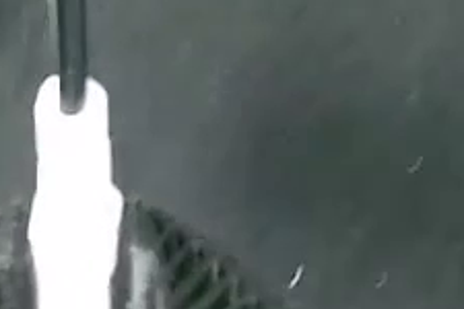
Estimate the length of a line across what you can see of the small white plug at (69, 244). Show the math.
Physical size ≈ 1.2 cm
Opposite edges: (29, 242), (117, 248)
Apparent size = √((117 − 29)² + (248 − 242)²) = 88 px
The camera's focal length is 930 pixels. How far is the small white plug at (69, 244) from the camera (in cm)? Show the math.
Depth = focal length × physical size ÷ apparent size = 930 × 1.2 ÷ 88 = 12.7 cm
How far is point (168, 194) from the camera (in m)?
0.196
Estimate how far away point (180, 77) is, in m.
0.194
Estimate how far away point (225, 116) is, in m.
0.196
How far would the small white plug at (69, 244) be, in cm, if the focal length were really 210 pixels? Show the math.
Depth = focal length × physical size ÷ apparent size = 210 × 1.2 ÷ 88 = 2.9 cm
